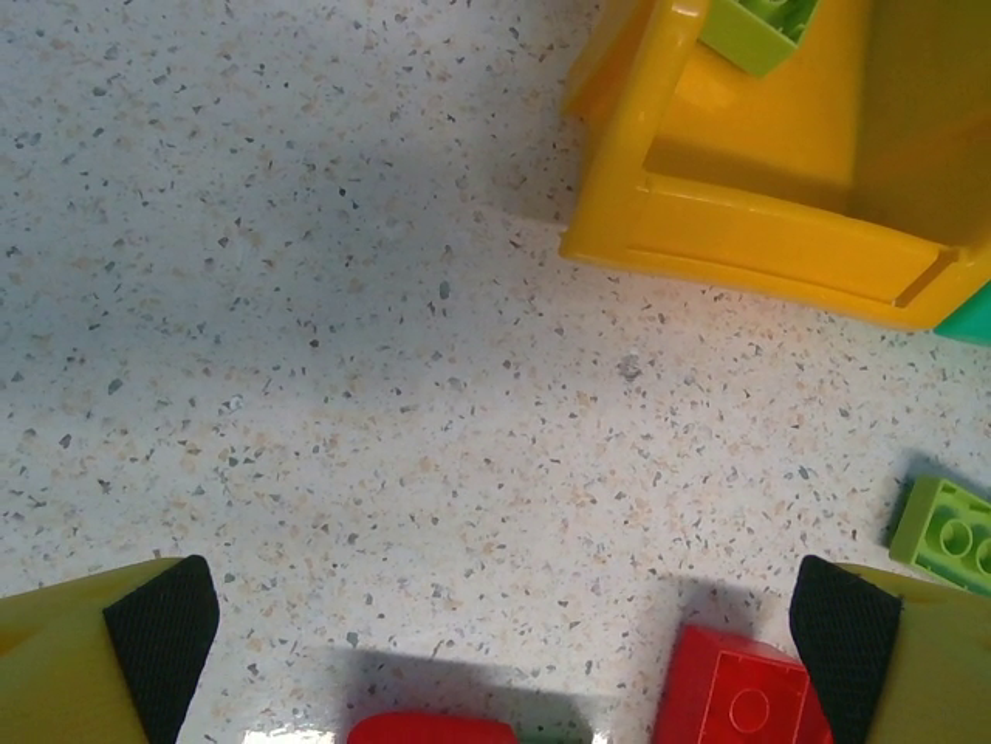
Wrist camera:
Q: Fingertips: closer than 40 cm to the lime brick located at (x=948, y=535)? Return a boolean.
A: true
Q: How far is the red brick located at (x=736, y=698) from the end effector fingertips? (Unit: centimetres) A rough figure will do. Just the number.
A: 12
